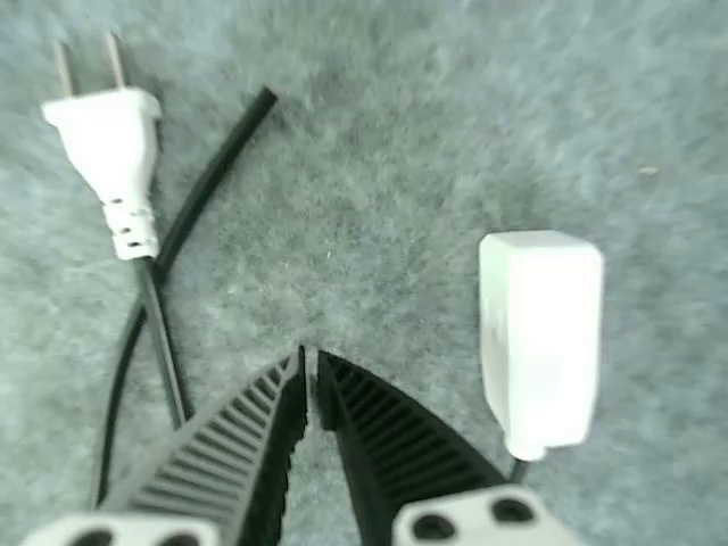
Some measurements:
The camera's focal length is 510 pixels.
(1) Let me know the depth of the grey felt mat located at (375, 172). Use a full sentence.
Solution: Looking through the camera, the grey felt mat located at (375, 172) is about 13.9 centimetres away.
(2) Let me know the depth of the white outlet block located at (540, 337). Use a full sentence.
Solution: Looking through the camera, the white outlet block located at (540, 337) is about 11.7 centimetres away.
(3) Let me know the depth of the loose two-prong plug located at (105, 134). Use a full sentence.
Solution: Looking through the camera, the loose two-prong plug located at (105, 134) is about 12.5 centimetres away.
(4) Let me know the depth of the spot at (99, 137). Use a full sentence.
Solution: Looking through the camera, the spot at (99, 137) is about 12.5 centimetres away.
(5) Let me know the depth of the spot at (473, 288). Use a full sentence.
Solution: Looking through the camera, the spot at (473, 288) is about 14.6 centimetres away.
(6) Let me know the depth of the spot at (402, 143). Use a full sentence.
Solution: Looking through the camera, the spot at (402, 143) is about 13.8 centimetres away.
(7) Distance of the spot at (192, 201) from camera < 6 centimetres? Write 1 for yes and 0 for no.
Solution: 0
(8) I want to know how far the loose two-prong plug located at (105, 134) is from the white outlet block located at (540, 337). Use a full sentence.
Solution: The distance from the loose two-prong plug located at (105, 134) to the white outlet block located at (540, 337) is 11.4 centimetres.
